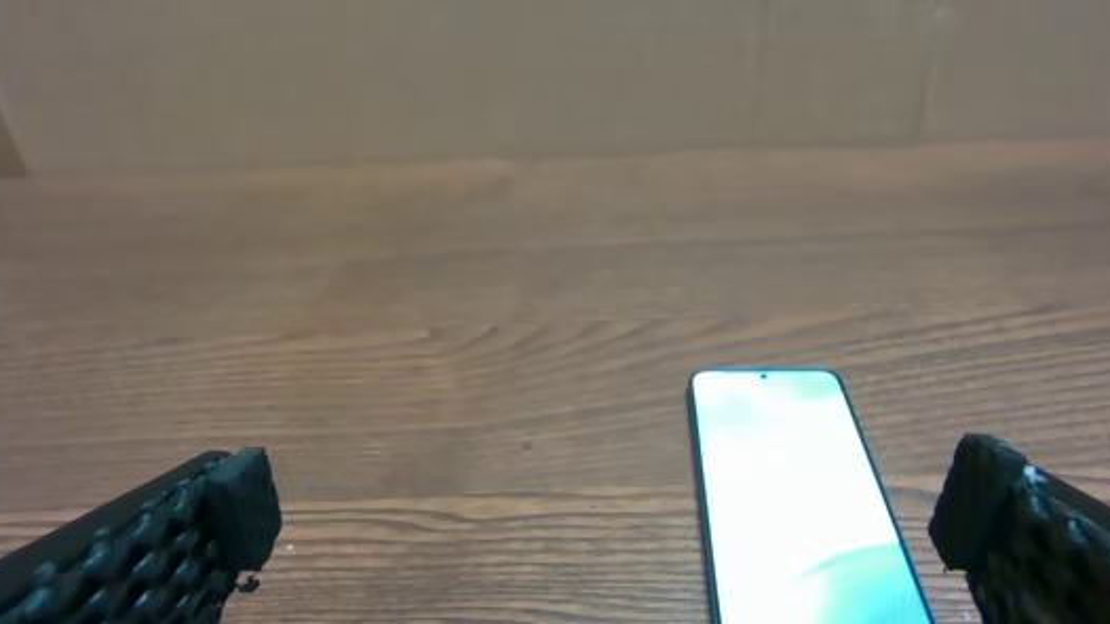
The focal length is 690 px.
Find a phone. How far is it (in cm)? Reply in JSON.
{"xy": [805, 549], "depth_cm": 26.9}
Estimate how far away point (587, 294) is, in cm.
43.0
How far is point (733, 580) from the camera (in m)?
0.259
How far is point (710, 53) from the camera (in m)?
0.584
